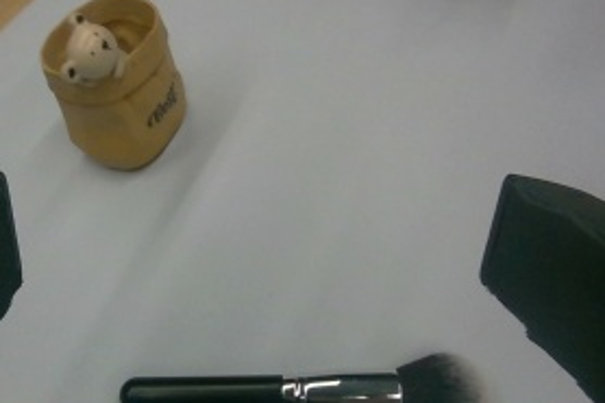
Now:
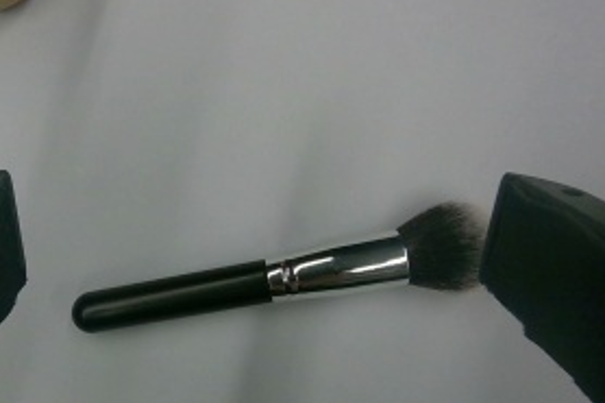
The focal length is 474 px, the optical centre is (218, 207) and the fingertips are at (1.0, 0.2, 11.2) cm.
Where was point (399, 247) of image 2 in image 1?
[395, 384]
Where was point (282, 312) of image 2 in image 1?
out of view
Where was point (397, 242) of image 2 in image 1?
[394, 379]
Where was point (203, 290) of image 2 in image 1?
[228, 390]
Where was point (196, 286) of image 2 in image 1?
[224, 386]
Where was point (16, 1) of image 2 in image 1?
[139, 165]
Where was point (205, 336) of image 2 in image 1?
out of view
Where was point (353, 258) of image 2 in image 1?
[356, 386]
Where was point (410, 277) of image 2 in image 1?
out of view
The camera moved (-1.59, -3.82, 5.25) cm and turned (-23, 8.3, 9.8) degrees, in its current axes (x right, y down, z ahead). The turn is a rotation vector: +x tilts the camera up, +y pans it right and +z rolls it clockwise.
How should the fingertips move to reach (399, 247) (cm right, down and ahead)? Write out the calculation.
Same point in image 1: (395, 384)
Lens distortion: small
With the camera's turn undone = (395, 384) rotated by (23, -8.3, -9.8) degrees = (322, 160)
Disparity in y = 160 − 247 = -87 px
Pixels from centre = 160 − 207 = -47 px
Depth = (focal length × move down − pixels from centre × move ahead) ÷ disparity = (474 × (-3.82) − (-47) × 5.25) ÷ (-87) = (-1810.68 − (-246.75)) ÷ (-87) = -1563.93 ÷ (-87) = 18.0 cm
Right of the camera = (x − centre x) × depth ÷ focal length = (399 − 218) × 18.0 ÷ 474 = 6.9 cm
Down from the camera = (y − centre y) × depth ÷ focal length = (247 − 207) × 18.0 ÷ 474 = 1.5 cm
From the fingertips = (right, down, depth) − fingertips = (6.9, 1.5, 18.0) − (1.0, 0.2, 11.2) = (5.9, 1.3, 6.8) cm
If I closed now, would that point be between the fingertips? no
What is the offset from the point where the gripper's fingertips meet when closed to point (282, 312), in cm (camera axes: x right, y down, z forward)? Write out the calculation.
Same point in image 1: out of view, so can't triangulate
Depth by eye ≈ 19.0 cm
Right of the camera = (x − centre x) × depth ÷ focal length = (282 − 218) × 19.0 ÷ 474 = 2.6 cm
Down from the camera = (y − centre y) × depth ÷ focal length = (312 − 207) × 19.0 ÷ 474 = 4.2 cm
From the fingertips = (right, down, depth) − fingertips = (2.6, 4.2, 19.0) − (1.0, 0.2, 11.2) = (1.6, 4.0, 7.8) cm
If I closed now, would that point be between the fingertips? no
